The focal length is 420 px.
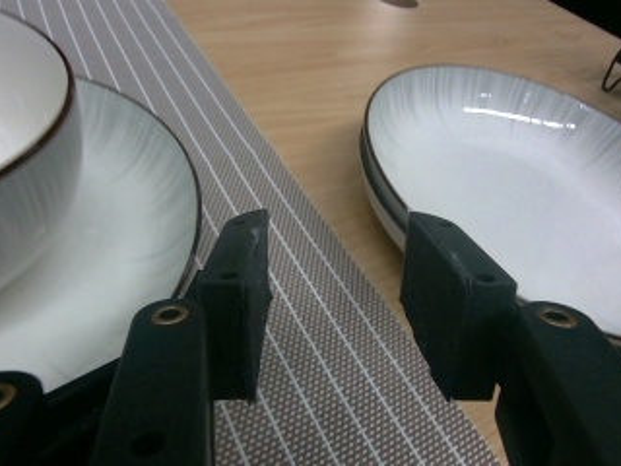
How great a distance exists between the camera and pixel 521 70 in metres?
0.38

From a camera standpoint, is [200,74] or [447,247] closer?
[447,247]

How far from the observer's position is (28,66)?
132 mm

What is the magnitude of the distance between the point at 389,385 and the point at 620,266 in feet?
0.45

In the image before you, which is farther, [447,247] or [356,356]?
[356,356]

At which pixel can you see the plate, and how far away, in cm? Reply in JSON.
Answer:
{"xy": [111, 272], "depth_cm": 15.2}

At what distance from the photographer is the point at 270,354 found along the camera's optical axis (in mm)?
151

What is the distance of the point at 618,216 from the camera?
22.9 cm

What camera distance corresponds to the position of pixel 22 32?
13.2 cm

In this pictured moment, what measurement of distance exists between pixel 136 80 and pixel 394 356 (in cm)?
21.6

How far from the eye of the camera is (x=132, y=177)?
17.8 centimetres

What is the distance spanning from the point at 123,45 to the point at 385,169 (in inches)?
7.97

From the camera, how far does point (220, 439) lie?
12.9 centimetres

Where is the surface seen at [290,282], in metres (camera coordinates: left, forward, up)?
(0.009, 0.174, -0.020)

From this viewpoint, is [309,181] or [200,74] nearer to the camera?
[309,181]

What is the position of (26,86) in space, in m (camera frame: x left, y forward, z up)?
(0.092, 0.134, 0.048)

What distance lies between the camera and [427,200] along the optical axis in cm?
20.5

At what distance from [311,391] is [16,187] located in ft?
0.35
